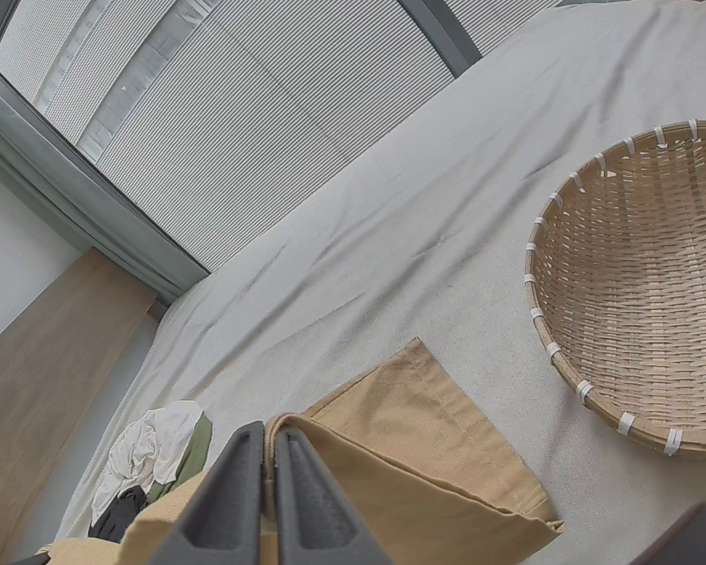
Q: In this picture, how far from the camera is the point at (93,103) in centimeters? Answer in a sentence.
A: Measured from the camera, the point at (93,103) is 88.6 centimetres away.
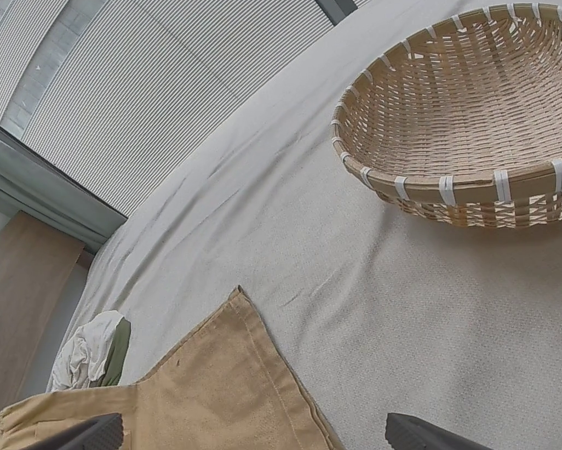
Q: In this picture, how far from the camera is the point at (147,112) in centimeters? Answer in a sentence.
A: Measured from the camera, the point at (147,112) is 114.3 centimetres away.
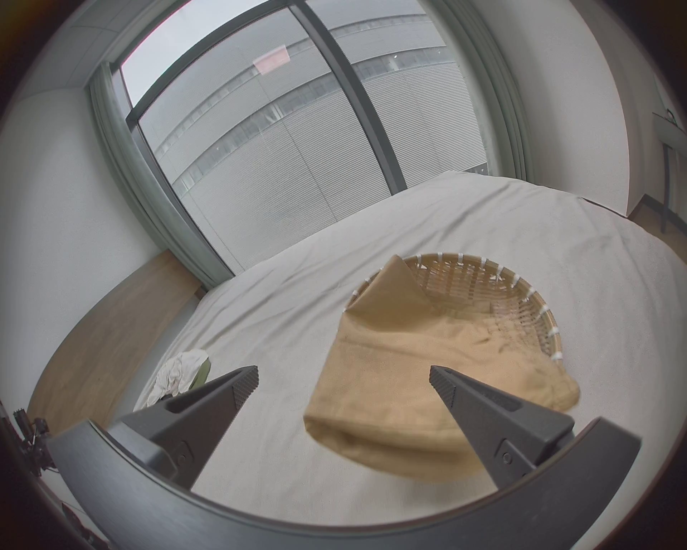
Q: In this picture, how far from the camera is the point at (322,215) in centimeters? Answer in a sentence.
A: Measured from the camera, the point at (322,215) is 120.8 centimetres away.
